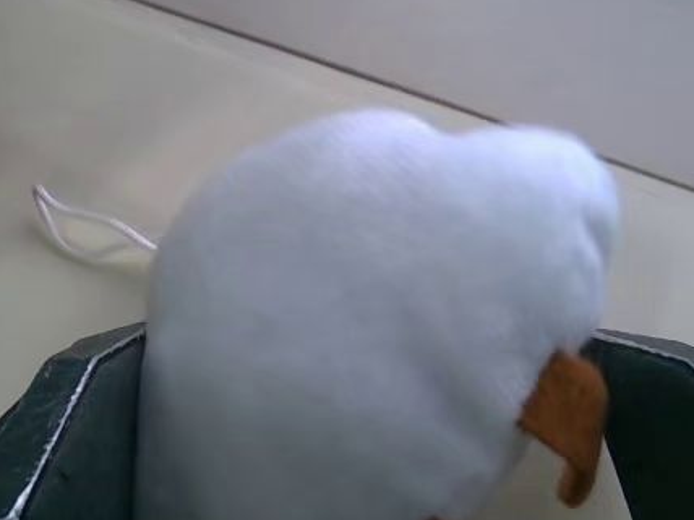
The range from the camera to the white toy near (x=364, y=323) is 0.078 m.
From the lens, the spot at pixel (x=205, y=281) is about 0.084 m away.
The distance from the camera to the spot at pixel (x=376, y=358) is 0.076 m.
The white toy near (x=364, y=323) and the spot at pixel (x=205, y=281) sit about 0.022 m from each other.
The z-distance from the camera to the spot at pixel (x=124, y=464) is 0.079 m.
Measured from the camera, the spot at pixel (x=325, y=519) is 0.075 m away.
